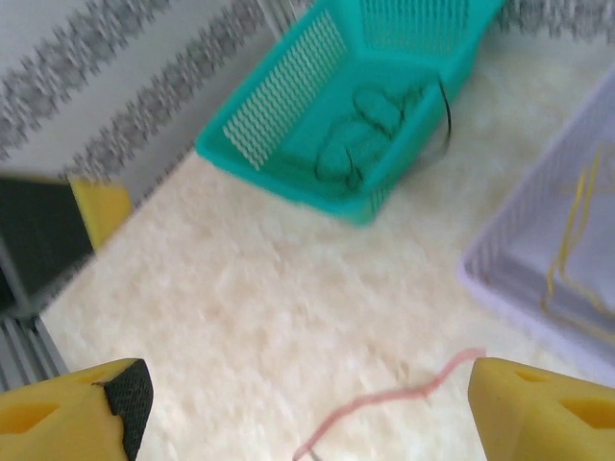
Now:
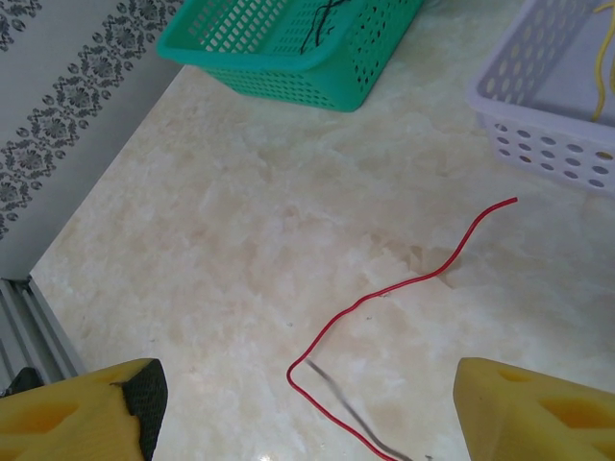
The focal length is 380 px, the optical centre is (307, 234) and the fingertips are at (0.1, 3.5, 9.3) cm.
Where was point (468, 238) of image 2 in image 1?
[447, 368]
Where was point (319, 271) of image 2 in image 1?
[322, 369]
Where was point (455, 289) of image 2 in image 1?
[433, 407]
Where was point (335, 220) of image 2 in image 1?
[338, 325]
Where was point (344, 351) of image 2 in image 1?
[340, 444]
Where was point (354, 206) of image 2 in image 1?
[355, 315]
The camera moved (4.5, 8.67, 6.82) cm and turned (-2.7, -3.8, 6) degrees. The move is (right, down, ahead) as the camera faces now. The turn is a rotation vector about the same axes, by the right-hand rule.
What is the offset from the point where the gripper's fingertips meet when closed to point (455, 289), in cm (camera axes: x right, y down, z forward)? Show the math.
In image 1: (433, 407)
Lens distortion: small
With the camera's turn undone = (433, 407) rotated by (2.7, 3.8, -6) degrees = (476, 375)
Disparity in y = 375 - 289 = 86 px
Pixels from centre = 375 - 234 = 141 px
Depth = (focal length * move down - pixels from centre * move ahead) / disparity = (380 * 8.67 - 141 * 6.82) / 86 = (3294.6 - 961.62) / 86 = 2332.98 / 86 = 27.1 cm
Right of the camera ≈ 10.7 cm
Down from the camera ≈ 4.0 cm
From the fingertips = (right, down, depth) - fingertips = (10.7, 4.0, 27.1) - (0.1, 3.5, 9.3) = (10.6, 0.5, 17.8) cm
Between the fingers? no
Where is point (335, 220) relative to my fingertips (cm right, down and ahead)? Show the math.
In image 1: (338, 325)
Lens distortion: small
With the camera's turn undone = (338, 325) rotated by (2.7, 3.8, -6) degrees = (372, 302)
Disparity in y = 302 - 220 = 82 px
Pixels from centre = 302 - 234 = 68 px
Depth = (focal length * move down - pixels from centre * move ahead) / disparity = (380 * 8.67 - 68 * 6.82) / 82 = (3294.6 - 463.76) / 82 = 2830.84 / 82 = 34.5 cm
Right of the camera = (x - centre x) * depth / focal length = (335 - 307) * 34.5 / 380 = 2.5 cm
Down from the camera = (y - centre y) * depth / focal length = (220 - 234) * 34.5 / 380 = -1.3 cm
From the fingertips = (right, down, depth) - fingertips = (2.5, -1.3, 34.5) - (0.1, 3.5, 9.3) = (2.4, -4.8, 25.2) cm
Between the fingers? no
